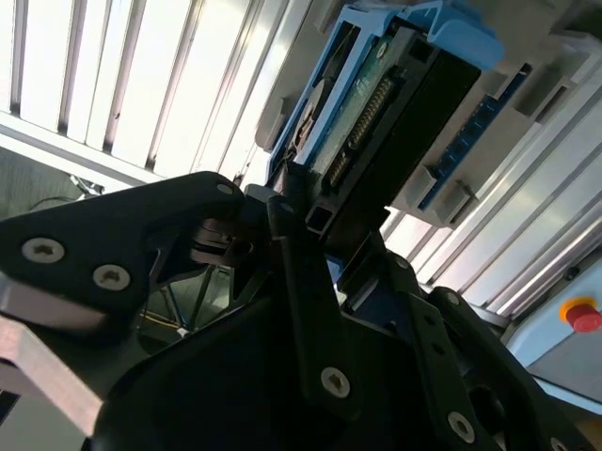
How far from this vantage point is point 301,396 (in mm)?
60

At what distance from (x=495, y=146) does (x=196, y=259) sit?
0.304 metres

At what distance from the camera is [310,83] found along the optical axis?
219 millimetres

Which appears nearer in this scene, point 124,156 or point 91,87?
point 91,87

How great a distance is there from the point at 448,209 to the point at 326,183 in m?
0.260

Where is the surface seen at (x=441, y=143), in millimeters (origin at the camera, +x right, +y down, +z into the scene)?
(122, -69, 320)

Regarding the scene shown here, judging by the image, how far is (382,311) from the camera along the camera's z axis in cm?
10.8

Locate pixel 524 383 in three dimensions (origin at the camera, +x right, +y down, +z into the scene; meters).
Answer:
(0.055, 0.039, 0.091)

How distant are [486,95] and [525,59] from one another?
0.149 m

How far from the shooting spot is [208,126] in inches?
12.93

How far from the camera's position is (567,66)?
27.8cm

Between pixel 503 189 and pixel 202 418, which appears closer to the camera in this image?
pixel 202 418

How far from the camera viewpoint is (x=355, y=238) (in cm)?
12.3

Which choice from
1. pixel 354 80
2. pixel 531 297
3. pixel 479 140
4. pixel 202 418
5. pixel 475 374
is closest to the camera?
pixel 202 418

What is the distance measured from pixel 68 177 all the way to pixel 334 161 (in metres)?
1.418

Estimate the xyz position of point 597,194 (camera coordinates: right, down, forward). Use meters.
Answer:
(0.287, -0.029, 0.355)

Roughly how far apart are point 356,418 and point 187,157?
12.56 inches

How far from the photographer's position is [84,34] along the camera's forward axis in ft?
0.953

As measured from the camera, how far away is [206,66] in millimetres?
301

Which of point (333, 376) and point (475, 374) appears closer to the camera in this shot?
point (333, 376)

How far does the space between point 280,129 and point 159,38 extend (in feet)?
0.386

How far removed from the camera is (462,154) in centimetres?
30.6

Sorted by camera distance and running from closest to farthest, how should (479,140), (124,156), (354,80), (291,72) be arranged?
(354,80) < (291,72) < (479,140) < (124,156)
